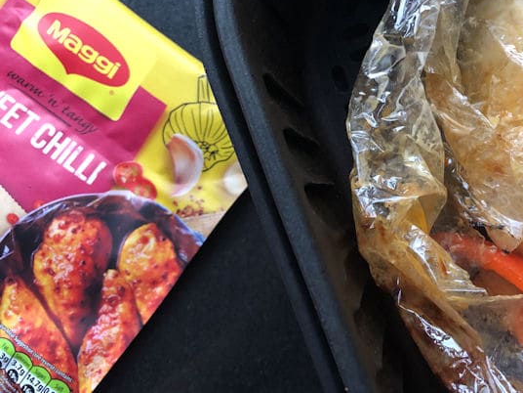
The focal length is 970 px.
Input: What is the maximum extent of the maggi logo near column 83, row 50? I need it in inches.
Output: Around 2.1 inches, longest side.
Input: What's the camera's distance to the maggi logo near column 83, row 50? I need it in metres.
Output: Maybe 0.493 metres.
